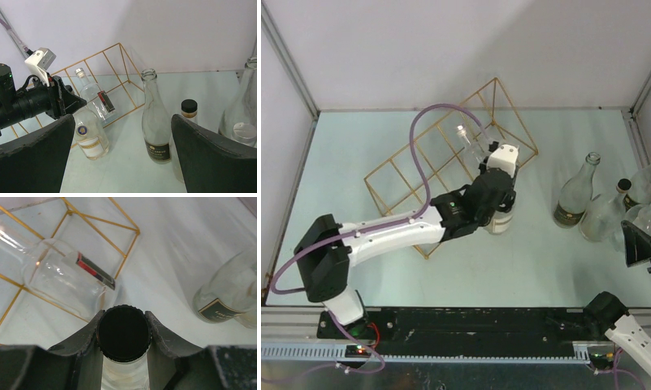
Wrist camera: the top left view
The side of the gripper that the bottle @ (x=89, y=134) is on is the left.
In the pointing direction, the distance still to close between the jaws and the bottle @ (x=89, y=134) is 144 millimetres.
